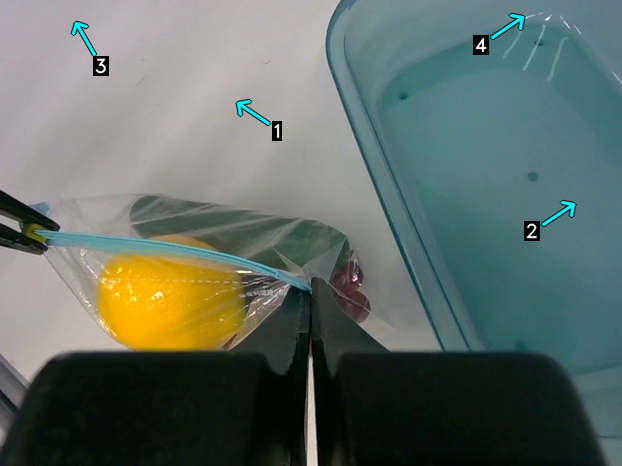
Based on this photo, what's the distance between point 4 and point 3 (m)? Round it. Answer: 0.53 m
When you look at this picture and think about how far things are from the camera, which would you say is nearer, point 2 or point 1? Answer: point 2
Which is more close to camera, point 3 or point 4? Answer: point 4
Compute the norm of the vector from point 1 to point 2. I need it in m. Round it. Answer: 0.32 m
